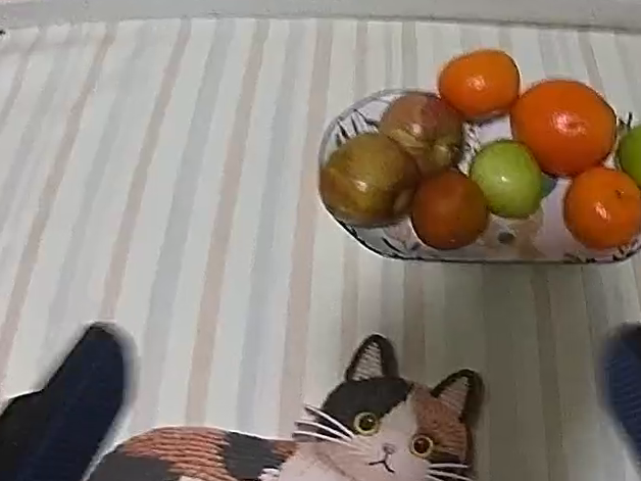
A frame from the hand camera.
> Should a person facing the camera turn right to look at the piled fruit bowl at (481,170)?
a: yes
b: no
b: no
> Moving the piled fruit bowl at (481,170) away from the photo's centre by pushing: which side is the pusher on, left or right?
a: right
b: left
b: left
